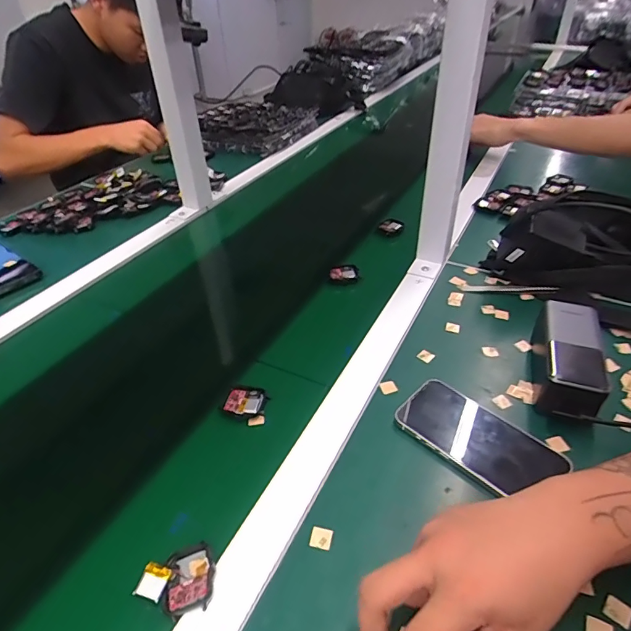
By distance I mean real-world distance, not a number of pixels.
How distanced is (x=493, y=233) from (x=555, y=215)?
18.7 cm

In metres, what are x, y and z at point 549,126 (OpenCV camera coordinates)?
(0.439, -0.353, 0.839)

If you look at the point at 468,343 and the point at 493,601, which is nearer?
the point at 493,601

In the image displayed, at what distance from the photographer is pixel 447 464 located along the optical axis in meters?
0.396

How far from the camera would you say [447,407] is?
43.5cm

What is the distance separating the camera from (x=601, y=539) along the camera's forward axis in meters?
0.271

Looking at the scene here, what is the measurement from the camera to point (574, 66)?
127.8 cm

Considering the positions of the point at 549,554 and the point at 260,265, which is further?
the point at 260,265

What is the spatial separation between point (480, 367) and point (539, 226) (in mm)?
194

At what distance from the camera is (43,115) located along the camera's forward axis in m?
1.119

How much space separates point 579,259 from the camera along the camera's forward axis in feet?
1.815

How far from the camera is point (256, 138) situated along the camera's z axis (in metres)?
1.080

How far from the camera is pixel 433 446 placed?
40.6 centimetres

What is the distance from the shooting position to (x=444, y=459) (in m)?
0.399

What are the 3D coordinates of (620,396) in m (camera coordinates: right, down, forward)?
(0.311, 0.082, 0.457)

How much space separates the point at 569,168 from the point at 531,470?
0.788 metres

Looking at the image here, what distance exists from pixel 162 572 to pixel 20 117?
3.927 ft

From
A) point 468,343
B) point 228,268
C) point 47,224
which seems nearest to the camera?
point 468,343

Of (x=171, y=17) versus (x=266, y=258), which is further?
(x=266, y=258)

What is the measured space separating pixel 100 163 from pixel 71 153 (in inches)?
4.37

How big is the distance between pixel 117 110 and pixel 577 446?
142.1 cm

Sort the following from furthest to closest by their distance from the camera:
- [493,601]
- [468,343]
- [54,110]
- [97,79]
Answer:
[97,79] → [54,110] → [468,343] → [493,601]

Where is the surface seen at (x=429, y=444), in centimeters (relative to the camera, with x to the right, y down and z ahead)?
(10.4, 11.7, 40.8)
